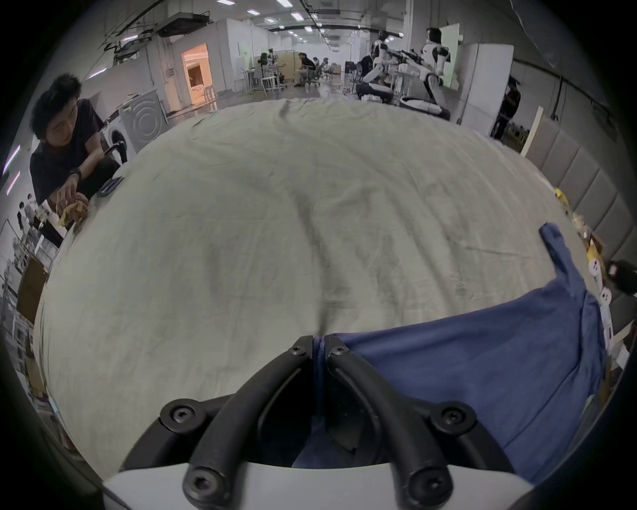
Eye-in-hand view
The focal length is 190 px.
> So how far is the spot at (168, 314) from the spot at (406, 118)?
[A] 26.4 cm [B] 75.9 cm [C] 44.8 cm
B
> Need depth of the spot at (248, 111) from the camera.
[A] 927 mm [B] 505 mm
B
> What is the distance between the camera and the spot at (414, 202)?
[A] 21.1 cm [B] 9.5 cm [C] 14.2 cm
A
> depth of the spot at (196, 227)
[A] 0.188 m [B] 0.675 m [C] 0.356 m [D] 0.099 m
A
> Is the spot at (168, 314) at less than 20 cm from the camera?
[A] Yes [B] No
A
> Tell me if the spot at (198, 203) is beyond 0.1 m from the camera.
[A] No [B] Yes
B
